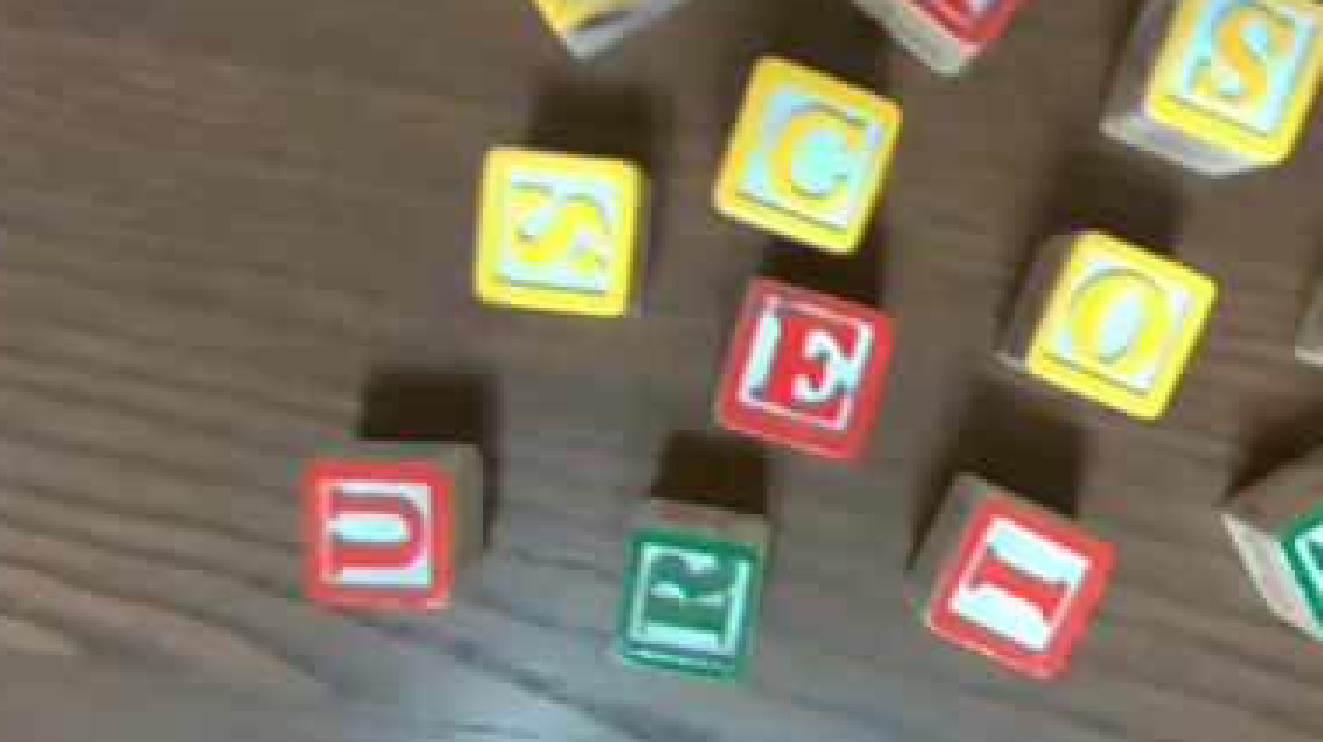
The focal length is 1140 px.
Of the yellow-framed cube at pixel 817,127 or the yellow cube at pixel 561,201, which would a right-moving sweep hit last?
the yellow-framed cube
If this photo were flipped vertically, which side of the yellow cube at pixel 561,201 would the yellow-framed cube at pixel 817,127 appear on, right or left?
right
